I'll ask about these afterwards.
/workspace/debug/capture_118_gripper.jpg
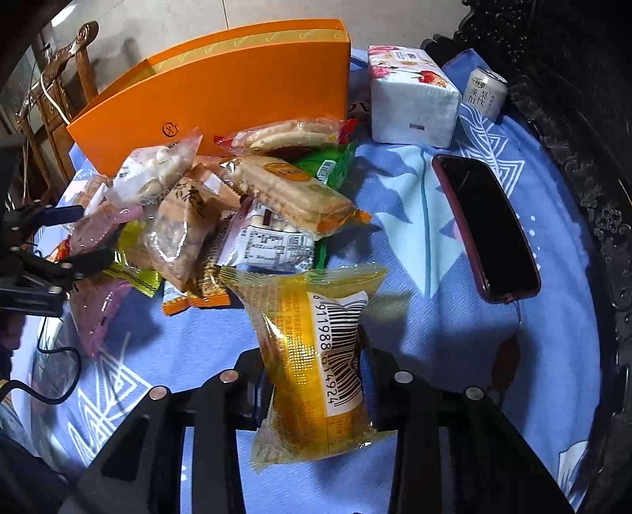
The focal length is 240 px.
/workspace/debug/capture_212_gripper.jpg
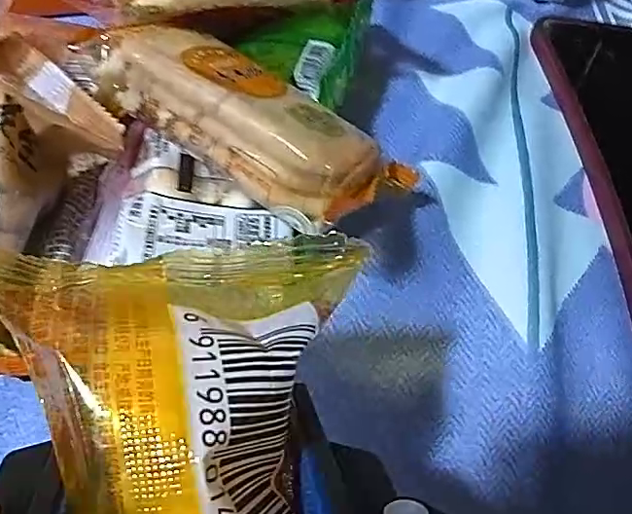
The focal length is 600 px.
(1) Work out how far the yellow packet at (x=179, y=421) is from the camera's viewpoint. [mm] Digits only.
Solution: 85
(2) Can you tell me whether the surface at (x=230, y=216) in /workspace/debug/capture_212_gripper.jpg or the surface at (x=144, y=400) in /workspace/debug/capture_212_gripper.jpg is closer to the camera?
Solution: surface at (x=144, y=400) in /workspace/debug/capture_212_gripper.jpg
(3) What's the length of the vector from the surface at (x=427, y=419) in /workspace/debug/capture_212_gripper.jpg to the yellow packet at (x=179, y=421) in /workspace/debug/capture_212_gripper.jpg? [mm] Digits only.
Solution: 106
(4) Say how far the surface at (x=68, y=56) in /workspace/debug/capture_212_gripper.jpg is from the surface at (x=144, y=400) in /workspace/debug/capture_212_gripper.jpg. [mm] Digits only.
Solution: 141
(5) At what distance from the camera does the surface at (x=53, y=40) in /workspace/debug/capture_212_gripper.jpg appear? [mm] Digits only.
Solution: 193
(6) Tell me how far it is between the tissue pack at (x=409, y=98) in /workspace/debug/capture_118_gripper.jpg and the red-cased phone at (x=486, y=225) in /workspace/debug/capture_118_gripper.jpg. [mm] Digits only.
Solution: 136
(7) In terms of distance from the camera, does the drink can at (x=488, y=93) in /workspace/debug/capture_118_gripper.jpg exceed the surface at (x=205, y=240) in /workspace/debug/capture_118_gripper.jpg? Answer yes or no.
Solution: Yes.
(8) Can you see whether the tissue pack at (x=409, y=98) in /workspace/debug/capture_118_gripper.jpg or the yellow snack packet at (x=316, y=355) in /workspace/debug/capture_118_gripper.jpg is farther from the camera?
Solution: tissue pack
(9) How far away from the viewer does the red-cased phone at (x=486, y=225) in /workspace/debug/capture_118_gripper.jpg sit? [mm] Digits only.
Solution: 177
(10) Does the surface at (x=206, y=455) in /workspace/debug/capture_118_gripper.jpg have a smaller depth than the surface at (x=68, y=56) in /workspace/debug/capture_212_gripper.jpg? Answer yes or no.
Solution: Yes.
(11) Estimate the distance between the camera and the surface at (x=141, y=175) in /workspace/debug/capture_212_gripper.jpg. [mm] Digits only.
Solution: 174
